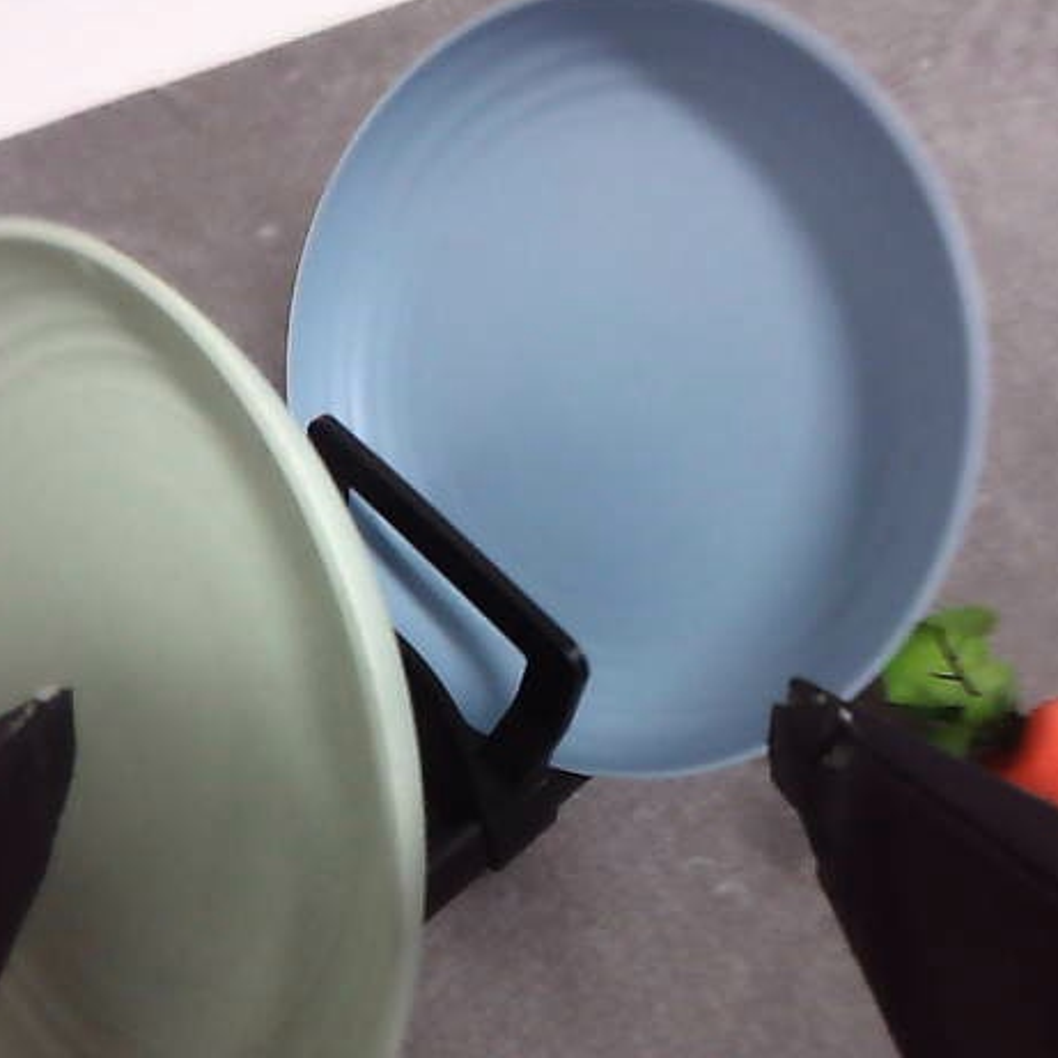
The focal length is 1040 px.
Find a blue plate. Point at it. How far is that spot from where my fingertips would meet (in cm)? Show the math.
Where the fingertips would meet: at (429, 719), depth ≈ 13.3 cm
Blue plate: at (634, 288), depth ≈ 27.7 cm
Forward = object depth - fingertip depth = 27.7 - 13.3 = 14.4 cm
Right of the fingertips ≈ 5.5 cm
Down from the fingertips ≈ -8.6 cm
Straight-line distance = √(forward² + right² + down²) = √(14.4² + 5.5² + (-8.6)²) = 17.7 cm
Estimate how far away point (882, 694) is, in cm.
31.7
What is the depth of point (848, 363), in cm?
24.1
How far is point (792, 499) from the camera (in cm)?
25.3
